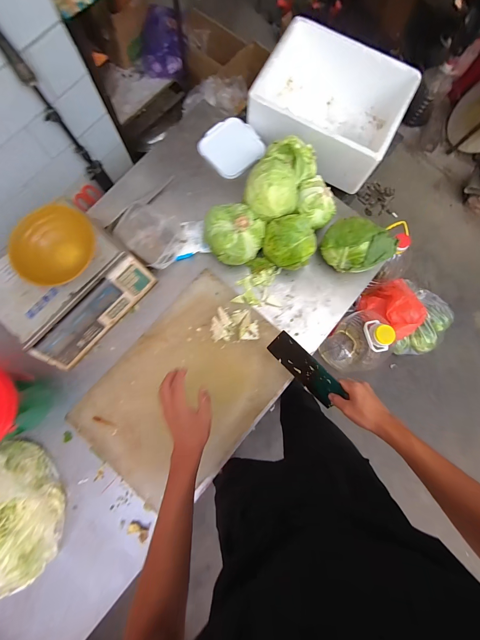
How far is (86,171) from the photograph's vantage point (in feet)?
3.530

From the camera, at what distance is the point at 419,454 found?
1.515 ft

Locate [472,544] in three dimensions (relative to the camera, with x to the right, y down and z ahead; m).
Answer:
(0.332, 0.320, 0.385)

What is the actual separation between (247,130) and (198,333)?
2.155ft

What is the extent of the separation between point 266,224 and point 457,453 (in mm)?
1679

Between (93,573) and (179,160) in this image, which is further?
(179,160)

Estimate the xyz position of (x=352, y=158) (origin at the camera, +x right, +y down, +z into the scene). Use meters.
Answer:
(0.340, -0.486, 0.813)

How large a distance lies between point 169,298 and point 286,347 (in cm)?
38.5

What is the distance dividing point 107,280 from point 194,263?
24.6 cm

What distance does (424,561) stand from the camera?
319 mm

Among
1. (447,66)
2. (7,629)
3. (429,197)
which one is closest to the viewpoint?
(7,629)

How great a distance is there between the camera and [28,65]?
700 millimetres

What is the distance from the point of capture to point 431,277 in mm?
1702

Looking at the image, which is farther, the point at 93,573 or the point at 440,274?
the point at 440,274

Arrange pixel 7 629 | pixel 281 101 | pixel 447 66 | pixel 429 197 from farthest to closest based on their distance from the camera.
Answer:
pixel 429 197, pixel 447 66, pixel 281 101, pixel 7 629

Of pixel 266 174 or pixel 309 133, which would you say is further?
pixel 309 133

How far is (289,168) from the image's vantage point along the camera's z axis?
709 mm

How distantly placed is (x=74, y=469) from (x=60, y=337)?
0.353m

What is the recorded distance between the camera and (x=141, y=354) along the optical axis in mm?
749

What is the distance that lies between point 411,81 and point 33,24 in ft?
3.417

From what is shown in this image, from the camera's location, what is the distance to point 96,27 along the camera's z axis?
3.601ft

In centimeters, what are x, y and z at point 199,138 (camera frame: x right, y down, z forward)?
(-12.7, -57.5, 85.2)

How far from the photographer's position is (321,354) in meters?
1.531
